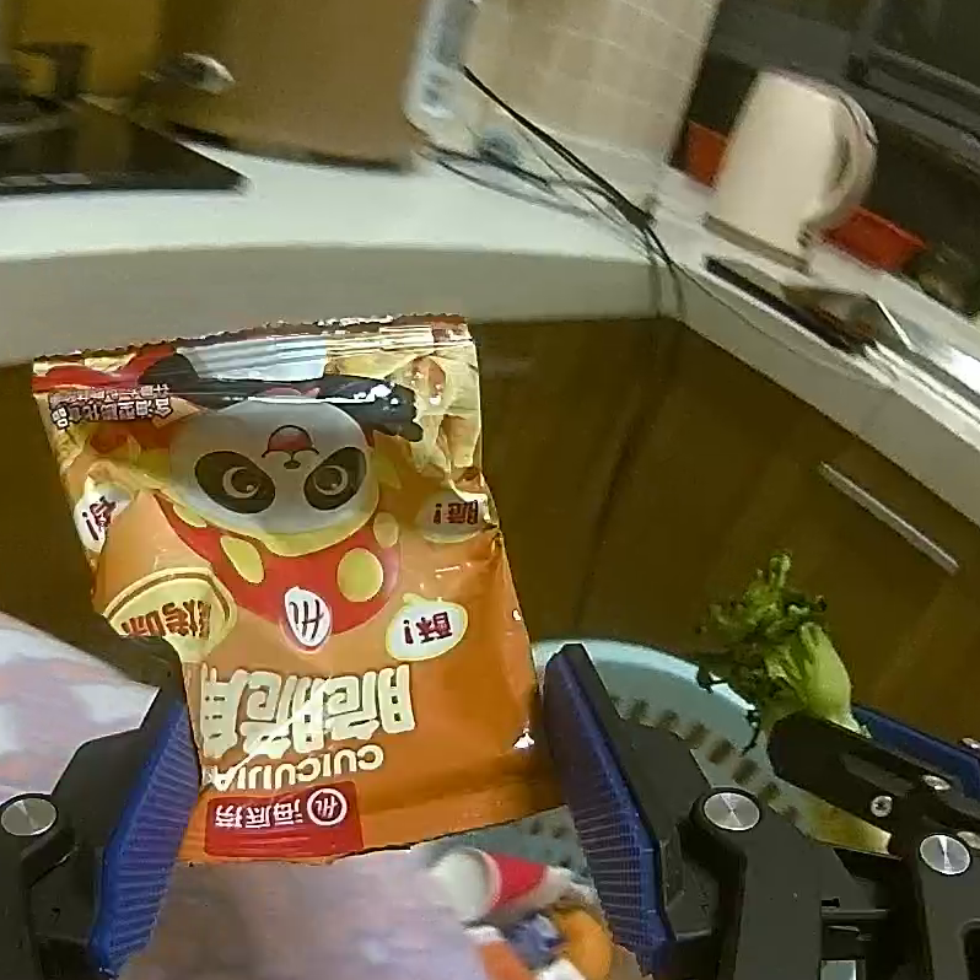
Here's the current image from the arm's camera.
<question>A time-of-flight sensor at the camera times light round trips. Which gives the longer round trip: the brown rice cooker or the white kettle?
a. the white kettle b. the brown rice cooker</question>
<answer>a</answer>
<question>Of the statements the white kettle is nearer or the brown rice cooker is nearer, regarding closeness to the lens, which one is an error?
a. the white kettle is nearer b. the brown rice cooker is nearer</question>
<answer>a</answer>
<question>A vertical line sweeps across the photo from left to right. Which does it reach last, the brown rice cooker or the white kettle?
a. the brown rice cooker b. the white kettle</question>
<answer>b</answer>
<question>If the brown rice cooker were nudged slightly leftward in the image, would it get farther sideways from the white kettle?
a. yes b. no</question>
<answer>a</answer>
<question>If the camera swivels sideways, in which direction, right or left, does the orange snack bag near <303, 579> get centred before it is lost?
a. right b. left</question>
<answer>b</answer>
